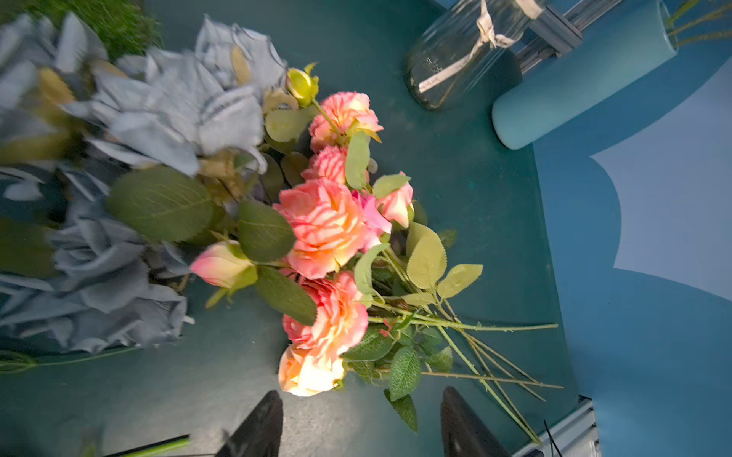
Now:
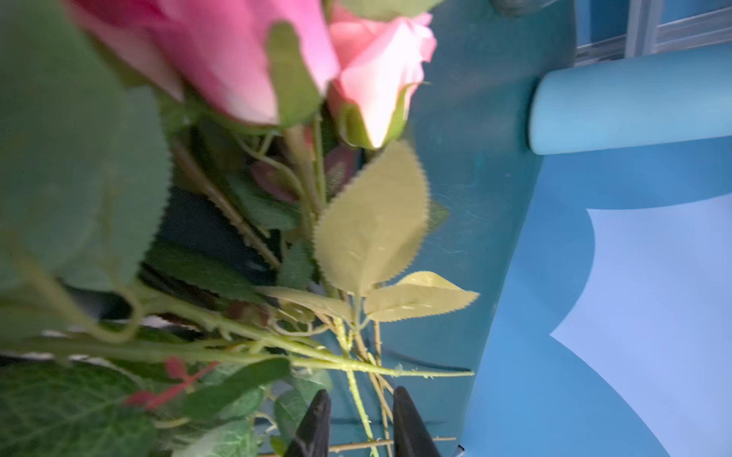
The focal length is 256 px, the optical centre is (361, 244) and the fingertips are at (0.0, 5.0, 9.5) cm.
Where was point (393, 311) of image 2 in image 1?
[452, 289]
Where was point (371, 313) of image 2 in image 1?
[442, 294]
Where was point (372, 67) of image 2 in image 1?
[394, 208]
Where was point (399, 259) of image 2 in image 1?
[442, 266]
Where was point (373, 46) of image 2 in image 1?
[392, 202]
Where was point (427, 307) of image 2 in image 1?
[466, 280]
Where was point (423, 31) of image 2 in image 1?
[406, 187]
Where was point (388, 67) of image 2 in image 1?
[399, 204]
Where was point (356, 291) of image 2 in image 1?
[431, 287]
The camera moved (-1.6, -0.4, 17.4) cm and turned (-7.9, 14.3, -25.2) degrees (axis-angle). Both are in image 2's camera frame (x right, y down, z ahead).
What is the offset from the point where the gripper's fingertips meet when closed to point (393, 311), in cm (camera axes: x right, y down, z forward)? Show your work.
Match in image 1: (452, 289)
Lens distortion: small, but non-square pixels can throw off triangulation
Depth by eye ≈ 13.2 cm
Right of the camera ≈ 1.6 cm
Down from the camera ≈ 3.2 cm
From the fingertips = (right, down, depth) − fingertips = (1.6, 3.2, 13.2) − (0.0, 5.0, 9.5) = (1.6, -1.8, 3.7) cm
Would the fingertips close on that exact spot? no
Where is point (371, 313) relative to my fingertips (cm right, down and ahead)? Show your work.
Match in image 1: (442, 294)
Lens distortion: small, but non-square pixels can throw off triangulation
Depth by eye ≈ 13.3 cm
Right of the camera ≈ 0.5 cm
Down from the camera ≈ 3.3 cm
From the fingertips = (right, down, depth) − fingertips = (0.5, 3.3, 13.3) − (0.0, 5.0, 9.5) = (0.5, -1.7, 3.8) cm
Would the fingertips close on that exact spot? no
